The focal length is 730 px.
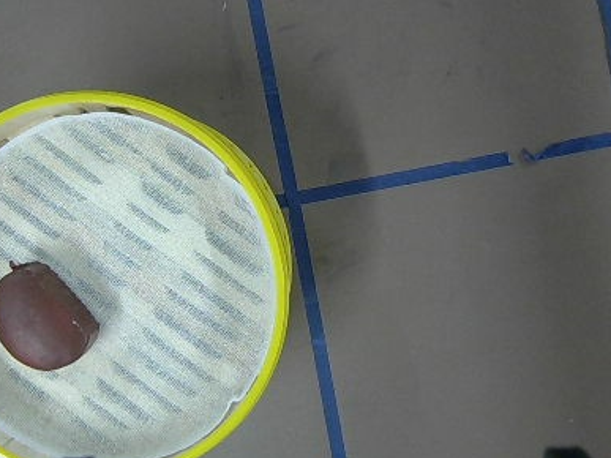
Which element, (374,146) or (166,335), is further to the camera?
(374,146)

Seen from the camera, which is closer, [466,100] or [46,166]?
[46,166]

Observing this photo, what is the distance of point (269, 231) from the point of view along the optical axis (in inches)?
15.56

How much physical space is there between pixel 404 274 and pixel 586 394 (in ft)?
0.502

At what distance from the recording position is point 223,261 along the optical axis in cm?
43.4

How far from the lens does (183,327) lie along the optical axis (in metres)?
0.437

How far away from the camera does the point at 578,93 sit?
0.515 m

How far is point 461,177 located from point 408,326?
4.40 inches

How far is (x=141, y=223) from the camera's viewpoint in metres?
0.433

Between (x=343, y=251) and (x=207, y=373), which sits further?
(x=343, y=251)

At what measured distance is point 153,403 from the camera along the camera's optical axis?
1.449 feet

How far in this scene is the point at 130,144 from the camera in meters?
0.427

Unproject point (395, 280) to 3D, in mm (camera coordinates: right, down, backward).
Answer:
(64, 36, -524)

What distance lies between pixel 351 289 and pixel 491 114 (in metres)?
0.158

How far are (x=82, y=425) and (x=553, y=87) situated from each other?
384mm

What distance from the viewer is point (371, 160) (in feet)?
1.698

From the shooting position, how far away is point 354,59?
512 millimetres

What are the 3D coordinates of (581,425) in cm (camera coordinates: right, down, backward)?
(19.5, 13.9, -53.3)

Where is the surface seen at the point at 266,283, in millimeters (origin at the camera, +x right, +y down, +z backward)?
(-24, 32, -433)

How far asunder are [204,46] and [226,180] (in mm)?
132

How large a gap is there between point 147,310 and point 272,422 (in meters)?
0.148
